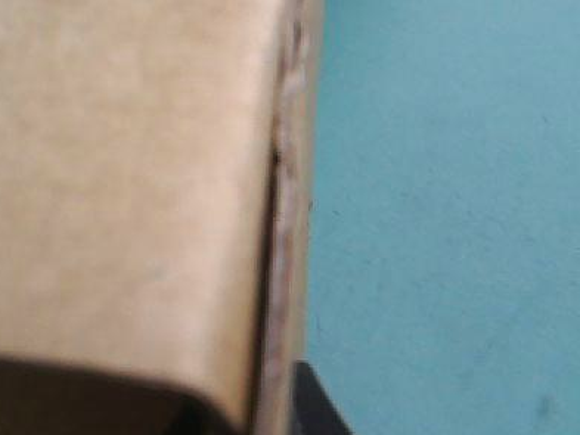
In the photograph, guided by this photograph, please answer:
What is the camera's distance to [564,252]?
0.333 meters

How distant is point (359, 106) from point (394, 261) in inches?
3.34

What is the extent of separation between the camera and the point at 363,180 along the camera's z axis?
13.51 inches

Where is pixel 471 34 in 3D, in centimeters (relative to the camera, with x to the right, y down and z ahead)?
(9.5, -9.6, 39.1)

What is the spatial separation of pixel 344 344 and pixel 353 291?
0.024 m

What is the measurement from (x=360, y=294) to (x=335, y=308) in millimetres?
13

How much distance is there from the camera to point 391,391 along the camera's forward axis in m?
0.297

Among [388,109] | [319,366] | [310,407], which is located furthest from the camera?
[388,109]

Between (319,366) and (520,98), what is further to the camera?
(520,98)

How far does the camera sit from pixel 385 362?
0.302 metres

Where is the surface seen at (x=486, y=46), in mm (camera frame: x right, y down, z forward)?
(101, -89, 387)

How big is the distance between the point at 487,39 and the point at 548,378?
0.180 meters

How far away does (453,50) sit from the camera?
38.5 centimetres

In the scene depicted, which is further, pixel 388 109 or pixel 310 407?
pixel 388 109

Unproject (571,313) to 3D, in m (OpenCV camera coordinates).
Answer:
(0.119, 0.041, 0.319)

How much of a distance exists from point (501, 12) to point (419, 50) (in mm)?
53

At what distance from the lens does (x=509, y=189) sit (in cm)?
34.7

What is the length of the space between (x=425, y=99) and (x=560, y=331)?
5.03 inches

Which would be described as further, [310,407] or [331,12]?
[331,12]

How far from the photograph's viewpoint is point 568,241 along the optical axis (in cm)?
33.6

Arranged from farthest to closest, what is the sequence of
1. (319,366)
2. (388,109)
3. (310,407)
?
(388,109)
(319,366)
(310,407)

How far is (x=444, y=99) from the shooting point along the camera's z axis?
0.369 metres

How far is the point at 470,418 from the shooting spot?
29.4 centimetres
